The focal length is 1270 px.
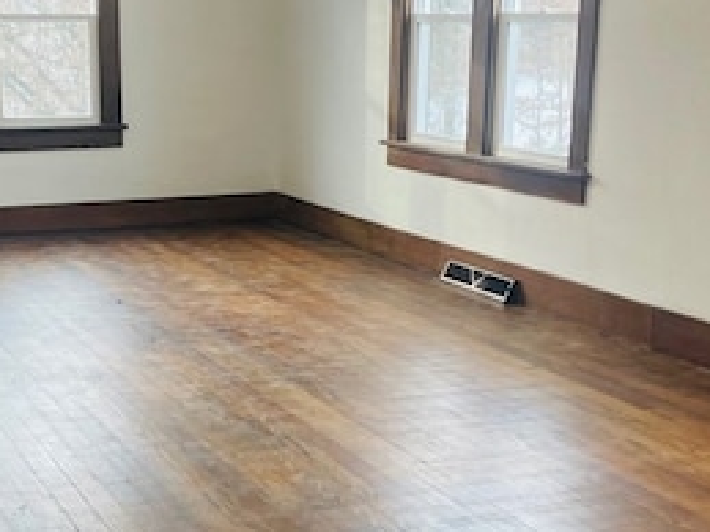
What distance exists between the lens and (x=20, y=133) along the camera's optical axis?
8.21 metres

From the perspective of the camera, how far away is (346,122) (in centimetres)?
821

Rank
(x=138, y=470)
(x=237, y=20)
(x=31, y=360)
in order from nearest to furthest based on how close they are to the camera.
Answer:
1. (x=138, y=470)
2. (x=31, y=360)
3. (x=237, y=20)

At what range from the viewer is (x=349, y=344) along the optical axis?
5.71 m

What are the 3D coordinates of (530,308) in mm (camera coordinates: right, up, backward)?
(873, -217, -6468)

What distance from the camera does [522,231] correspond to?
6.56m

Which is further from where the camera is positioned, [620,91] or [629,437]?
[620,91]

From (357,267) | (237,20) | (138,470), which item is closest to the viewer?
(138,470)

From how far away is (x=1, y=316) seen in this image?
6.04 meters

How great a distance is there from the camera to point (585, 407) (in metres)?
4.83

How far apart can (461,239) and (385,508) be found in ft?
11.3

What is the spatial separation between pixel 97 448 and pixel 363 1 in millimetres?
4413

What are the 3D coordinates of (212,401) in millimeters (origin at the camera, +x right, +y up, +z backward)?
(-540, -514, -4773)

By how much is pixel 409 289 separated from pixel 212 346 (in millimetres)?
1632

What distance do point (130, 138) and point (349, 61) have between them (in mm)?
1619

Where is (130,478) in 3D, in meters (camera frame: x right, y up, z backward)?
(-0.71, -0.67, -3.95)

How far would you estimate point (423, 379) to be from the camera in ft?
16.9

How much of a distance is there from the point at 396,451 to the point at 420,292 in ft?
8.61

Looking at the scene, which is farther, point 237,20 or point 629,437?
point 237,20

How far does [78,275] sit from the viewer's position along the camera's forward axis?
706 cm

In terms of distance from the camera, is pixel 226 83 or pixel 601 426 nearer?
pixel 601 426

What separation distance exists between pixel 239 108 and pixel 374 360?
394 cm

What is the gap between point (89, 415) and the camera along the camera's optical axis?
4.56 meters
